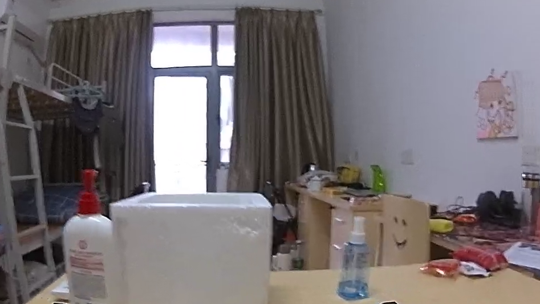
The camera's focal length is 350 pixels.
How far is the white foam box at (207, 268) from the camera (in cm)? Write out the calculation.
Real span ~ 15.7 cm
Edge pixels: (122, 268), (268, 268)
Span in the image = 268 - 122 = 146 px
Depth = focal length * real span / span in the image = 350 * 15.7 / 146 = 37.6 cm
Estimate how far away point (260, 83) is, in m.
3.638
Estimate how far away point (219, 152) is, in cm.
392.3
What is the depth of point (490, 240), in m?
0.819
